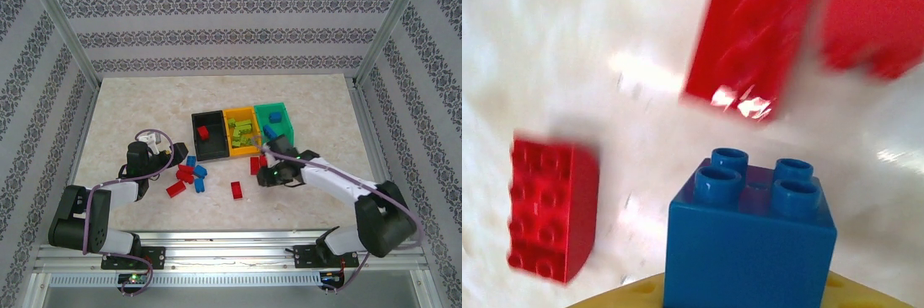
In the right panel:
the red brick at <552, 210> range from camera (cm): 14.3
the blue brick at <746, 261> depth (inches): 2.4
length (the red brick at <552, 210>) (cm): 6.1
